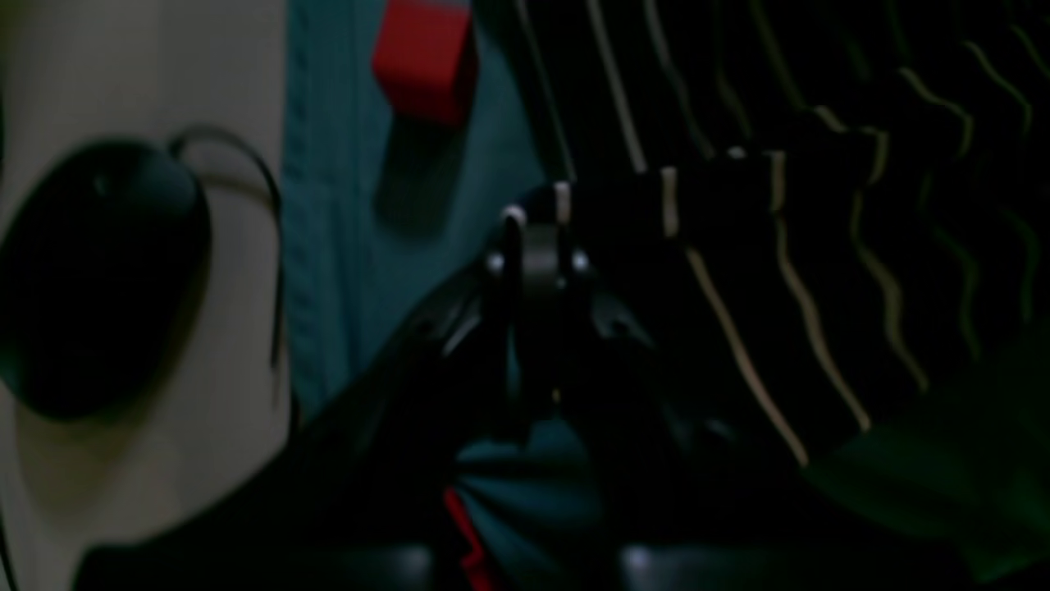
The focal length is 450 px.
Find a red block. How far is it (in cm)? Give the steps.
Location: (424, 58)
Endpoints: (374, 50), (477, 70)
Size in the image = √((477 - 374)² + (70 - 50)²) = 105 px
True size ≈ 3.8 cm
Depth = focal length × true size / size in the image = 450 × 3.8 / 105 = 16.3 cm
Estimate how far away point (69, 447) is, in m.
0.171
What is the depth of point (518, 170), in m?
0.182
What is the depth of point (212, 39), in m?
0.191
